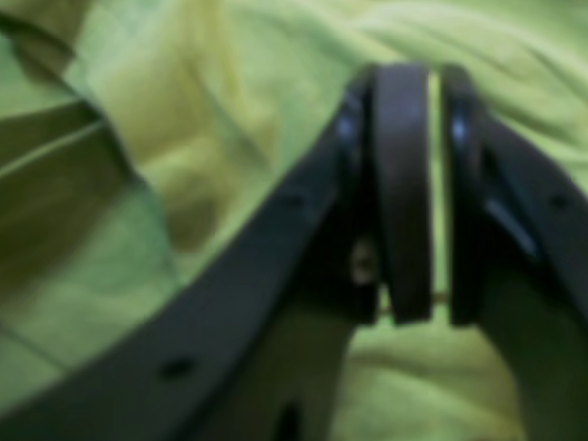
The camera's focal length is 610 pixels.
Which would the camera see as farther away: pixel (402, 45) or pixel (547, 118)? -> Pixel (402, 45)
Which would the camera see as farther away: pixel (550, 209) or pixel (301, 70)? -> Pixel (301, 70)
Which would the camera see as farther away: pixel (497, 213) or pixel (460, 12)? -> Pixel (460, 12)
Any idea how far pixel (497, 213) is from pixel (547, 118), in inches? -> Roughly 2.8in
